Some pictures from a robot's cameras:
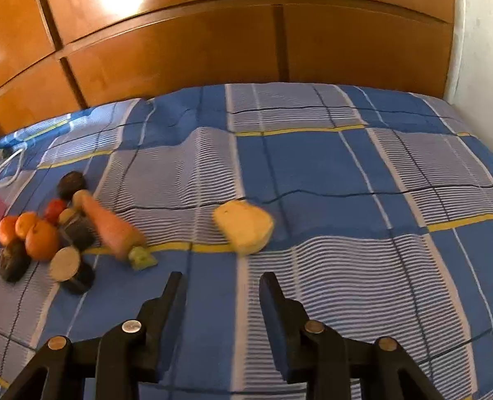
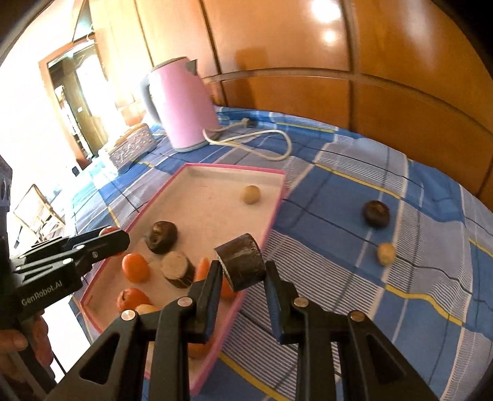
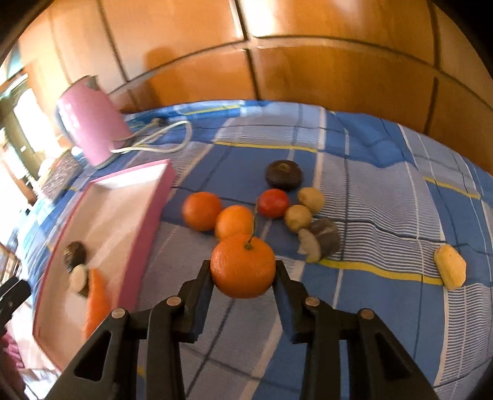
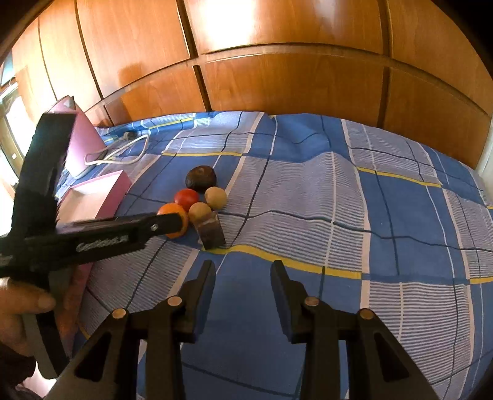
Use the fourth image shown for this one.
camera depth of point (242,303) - 14 cm
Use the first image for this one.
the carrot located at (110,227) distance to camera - 19 cm
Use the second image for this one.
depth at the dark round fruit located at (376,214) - 20 cm
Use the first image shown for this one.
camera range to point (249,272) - 18 cm
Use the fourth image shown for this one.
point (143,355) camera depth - 11 cm
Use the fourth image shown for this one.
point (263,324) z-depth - 13 cm
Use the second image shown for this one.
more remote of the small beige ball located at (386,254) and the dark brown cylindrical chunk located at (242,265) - the small beige ball
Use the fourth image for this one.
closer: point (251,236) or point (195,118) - point (251,236)
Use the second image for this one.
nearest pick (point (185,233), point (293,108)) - point (185,233)
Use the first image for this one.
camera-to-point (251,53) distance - 38 cm
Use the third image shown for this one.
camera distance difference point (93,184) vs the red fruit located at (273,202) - 9 cm
